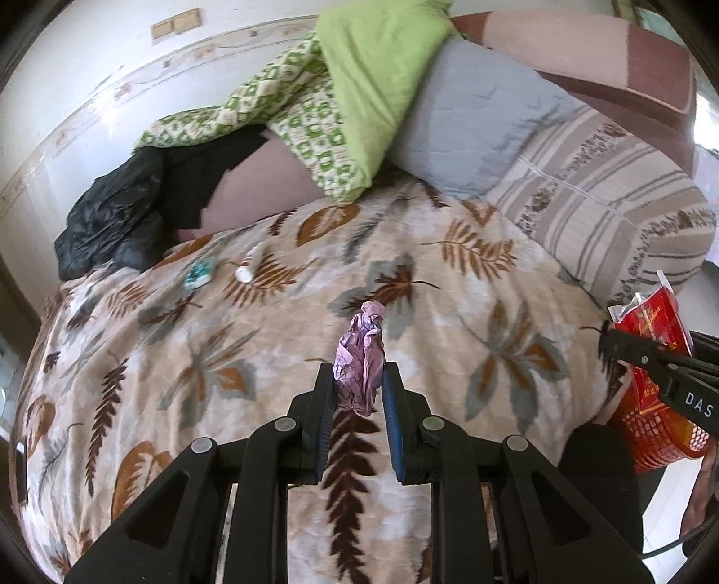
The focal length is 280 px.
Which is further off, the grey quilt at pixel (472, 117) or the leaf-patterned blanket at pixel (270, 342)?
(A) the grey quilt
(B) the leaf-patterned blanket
A
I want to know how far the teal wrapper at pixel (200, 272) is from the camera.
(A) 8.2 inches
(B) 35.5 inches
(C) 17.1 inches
C
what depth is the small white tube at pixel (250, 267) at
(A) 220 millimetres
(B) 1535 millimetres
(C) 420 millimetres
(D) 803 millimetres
C
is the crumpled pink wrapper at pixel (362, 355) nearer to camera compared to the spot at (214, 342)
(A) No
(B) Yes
B
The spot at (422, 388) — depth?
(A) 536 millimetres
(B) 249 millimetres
B
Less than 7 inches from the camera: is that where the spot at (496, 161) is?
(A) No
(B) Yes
A
